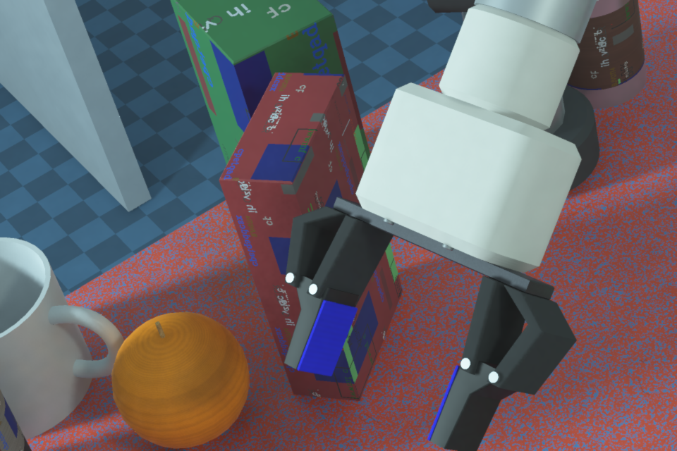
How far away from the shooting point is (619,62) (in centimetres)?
103.1

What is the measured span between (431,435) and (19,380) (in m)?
0.309

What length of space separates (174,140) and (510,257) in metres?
1.915

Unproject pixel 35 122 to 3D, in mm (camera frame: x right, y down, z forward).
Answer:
(-485, -164, 2689)

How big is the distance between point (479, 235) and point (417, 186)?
0.039 meters

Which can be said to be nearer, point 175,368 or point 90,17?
point 175,368

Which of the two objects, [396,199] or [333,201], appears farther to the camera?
[333,201]

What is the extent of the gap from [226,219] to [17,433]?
0.746 ft

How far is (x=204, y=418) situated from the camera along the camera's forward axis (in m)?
0.878

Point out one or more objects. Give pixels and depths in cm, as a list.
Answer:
- box (294, 179): 81.1 cm

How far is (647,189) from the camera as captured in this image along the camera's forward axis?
3.244ft

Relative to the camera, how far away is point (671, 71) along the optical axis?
1.064 meters

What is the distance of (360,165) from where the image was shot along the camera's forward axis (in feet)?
2.932

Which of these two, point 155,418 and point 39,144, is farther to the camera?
point 39,144

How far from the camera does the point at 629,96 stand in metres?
1.051

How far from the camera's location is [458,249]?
0.696 m

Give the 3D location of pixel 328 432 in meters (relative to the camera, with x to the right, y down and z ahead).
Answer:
(-0.005, 0.111, 0.902)

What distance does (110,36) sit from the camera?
9.281 feet
